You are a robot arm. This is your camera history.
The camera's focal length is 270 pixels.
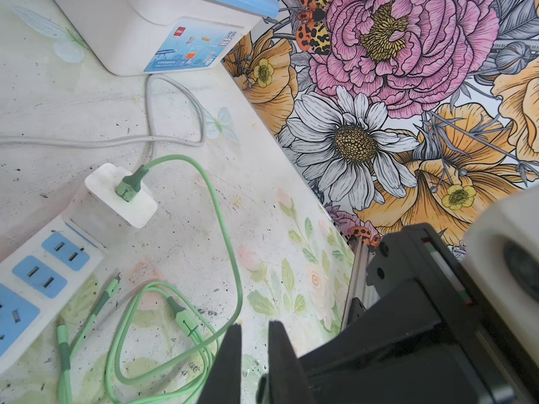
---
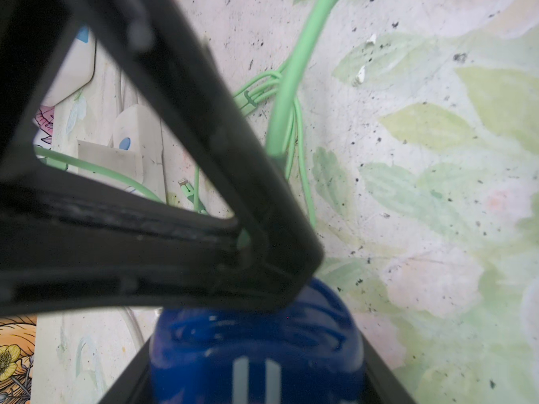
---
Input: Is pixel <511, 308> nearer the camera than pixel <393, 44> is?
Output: Yes
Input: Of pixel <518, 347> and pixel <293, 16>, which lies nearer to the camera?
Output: Pixel <518, 347>
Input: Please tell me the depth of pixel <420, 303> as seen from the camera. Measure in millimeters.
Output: Roughly 148 millimeters
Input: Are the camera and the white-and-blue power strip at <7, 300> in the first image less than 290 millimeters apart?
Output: Yes
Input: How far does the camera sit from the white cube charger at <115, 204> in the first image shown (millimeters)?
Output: Roughly 212 millimeters
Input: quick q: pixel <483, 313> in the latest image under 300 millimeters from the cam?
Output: Yes
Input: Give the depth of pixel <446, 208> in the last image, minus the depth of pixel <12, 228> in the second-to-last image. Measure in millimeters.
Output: -80 millimeters
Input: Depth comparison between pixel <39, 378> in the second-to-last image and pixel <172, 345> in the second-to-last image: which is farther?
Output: Pixel <172, 345> in the second-to-last image
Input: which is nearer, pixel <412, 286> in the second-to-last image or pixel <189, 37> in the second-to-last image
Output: Pixel <412, 286> in the second-to-last image
